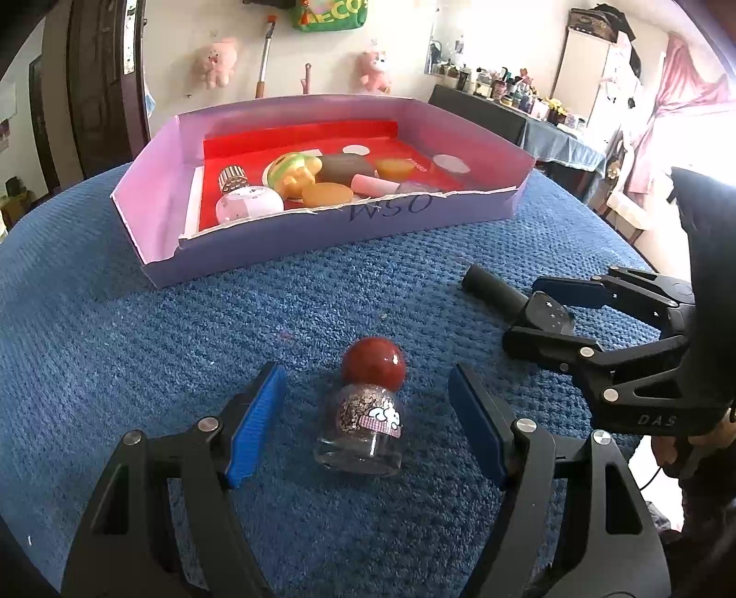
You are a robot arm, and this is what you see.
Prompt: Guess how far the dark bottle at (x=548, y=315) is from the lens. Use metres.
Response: About 0.13 metres from the camera.

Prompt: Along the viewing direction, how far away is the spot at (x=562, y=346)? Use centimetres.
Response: Depth: 12 centimetres.

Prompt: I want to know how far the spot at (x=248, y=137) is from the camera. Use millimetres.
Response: Around 250 millimetres.

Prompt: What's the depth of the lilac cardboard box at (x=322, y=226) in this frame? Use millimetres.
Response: Roughly 147 millimetres.

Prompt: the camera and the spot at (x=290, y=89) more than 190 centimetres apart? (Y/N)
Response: N.

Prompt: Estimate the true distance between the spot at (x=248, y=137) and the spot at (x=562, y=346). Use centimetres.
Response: 33 centimetres or so.

